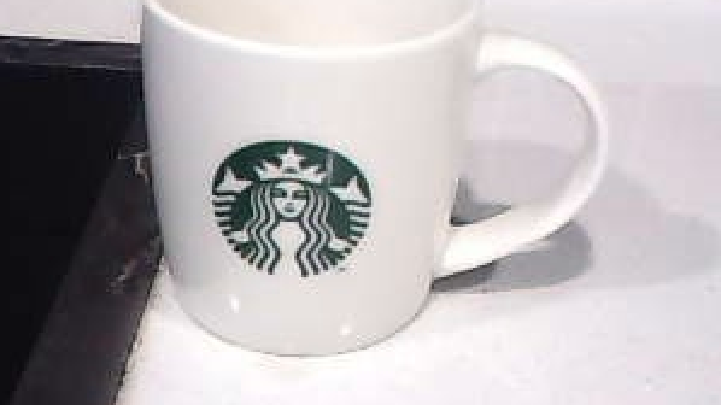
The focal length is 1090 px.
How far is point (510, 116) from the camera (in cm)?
41.9
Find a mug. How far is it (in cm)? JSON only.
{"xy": [312, 143], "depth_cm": 25.4}
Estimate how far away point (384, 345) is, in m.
0.298
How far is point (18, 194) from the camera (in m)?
0.451
